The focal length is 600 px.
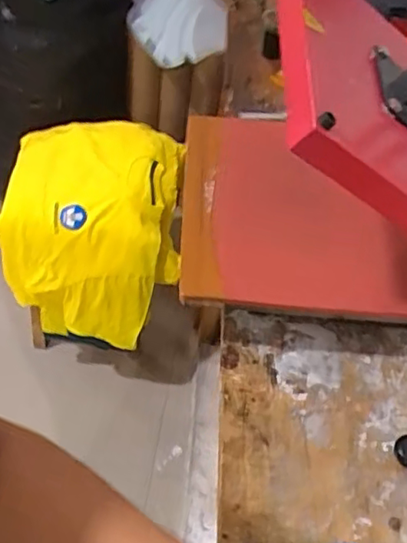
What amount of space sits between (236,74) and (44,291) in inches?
26.51

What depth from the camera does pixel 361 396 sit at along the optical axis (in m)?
0.86

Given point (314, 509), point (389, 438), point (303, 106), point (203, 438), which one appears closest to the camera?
point (303, 106)

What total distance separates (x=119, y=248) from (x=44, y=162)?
9.98 inches

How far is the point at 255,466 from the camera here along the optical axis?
0.78 metres

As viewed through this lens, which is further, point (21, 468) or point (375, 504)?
point (375, 504)

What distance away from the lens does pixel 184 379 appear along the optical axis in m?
1.65

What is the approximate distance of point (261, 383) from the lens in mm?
859

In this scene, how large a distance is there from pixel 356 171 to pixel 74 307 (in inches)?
34.57

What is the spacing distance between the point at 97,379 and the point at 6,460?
4.351ft

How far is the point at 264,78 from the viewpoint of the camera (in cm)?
138.4

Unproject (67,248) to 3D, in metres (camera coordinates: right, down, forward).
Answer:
(-0.289, -0.049, 1.271)

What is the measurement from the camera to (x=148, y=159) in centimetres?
133.3

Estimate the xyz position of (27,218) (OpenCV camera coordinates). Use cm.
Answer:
(-37.8, -11.3, 127.7)

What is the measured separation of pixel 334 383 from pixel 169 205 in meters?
0.60

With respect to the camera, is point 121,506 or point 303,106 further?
point 303,106

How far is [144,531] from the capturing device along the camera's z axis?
35.0cm

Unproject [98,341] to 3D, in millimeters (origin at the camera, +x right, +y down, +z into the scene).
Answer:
(-256, 170, 1443)

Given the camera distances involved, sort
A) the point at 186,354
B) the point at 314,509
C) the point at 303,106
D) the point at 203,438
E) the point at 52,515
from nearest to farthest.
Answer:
the point at 52,515 < the point at 303,106 < the point at 314,509 < the point at 203,438 < the point at 186,354

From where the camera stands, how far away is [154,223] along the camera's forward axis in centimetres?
128.9

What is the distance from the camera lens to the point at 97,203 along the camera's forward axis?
124.9 cm

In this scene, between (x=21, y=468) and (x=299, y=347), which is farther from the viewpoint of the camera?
(x=299, y=347)

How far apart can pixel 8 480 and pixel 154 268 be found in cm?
91.3
